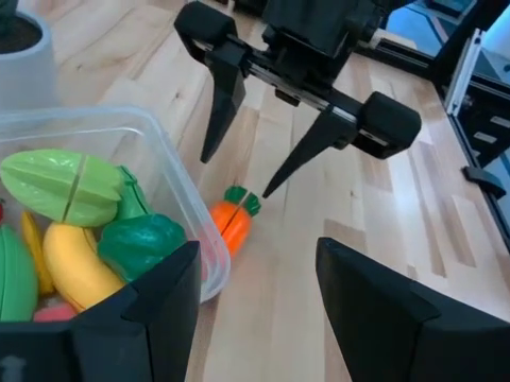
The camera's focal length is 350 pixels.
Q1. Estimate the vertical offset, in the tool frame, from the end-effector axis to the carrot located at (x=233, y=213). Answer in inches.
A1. Down 2 in.

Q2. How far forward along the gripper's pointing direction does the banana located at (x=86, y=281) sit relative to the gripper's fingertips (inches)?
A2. Around 3 in.

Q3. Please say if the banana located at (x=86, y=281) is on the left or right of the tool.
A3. Left.

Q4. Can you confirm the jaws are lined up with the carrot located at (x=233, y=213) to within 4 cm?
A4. No.

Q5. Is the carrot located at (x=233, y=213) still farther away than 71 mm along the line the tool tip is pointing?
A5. Yes.

